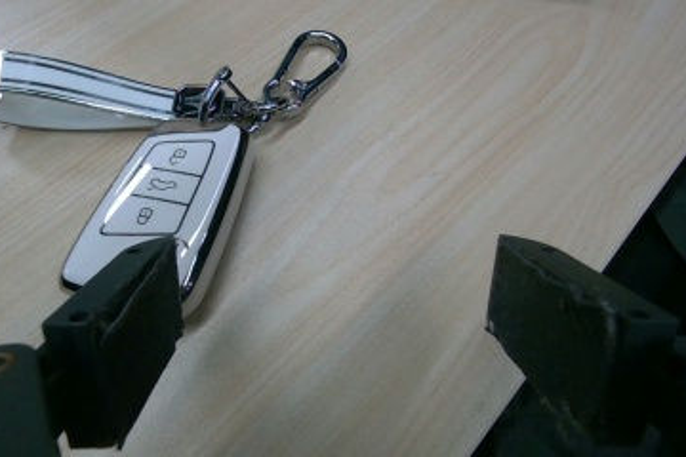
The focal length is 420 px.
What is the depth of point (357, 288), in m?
0.12
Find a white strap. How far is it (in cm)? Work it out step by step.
Position in the image: (23, 90)
Edges: (60, 128), (71, 64)
Apparent size = sqrt((71 - 60)^2 + (128 - 64)^2) = 65 px
Actual size ≈ 2.2 cm
Distance = focal length * actual size / apparent size = 420 * 2.2 / 65 = 14.2 cm
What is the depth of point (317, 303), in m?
0.12
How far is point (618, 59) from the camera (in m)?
0.16
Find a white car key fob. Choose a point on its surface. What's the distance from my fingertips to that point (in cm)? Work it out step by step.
Where the fingertips would meet: at (338, 256), depth ≈ 11.4 cm
White car key fob: at (172, 197), depth ≈ 11.7 cm
Ahead = object depth - fingertip depth = 11.7 - 11.4 = 0.3 cm
Right of the fingertips ≈ -4.7 cm
Down from the fingertips ≈ -1.6 cm
Distance = sqrt(ahead^2 + right^2 + down^2) = sqrt(0.3^2 + (-4.7)^2 + (-1.6)^2) = 5.0 cm
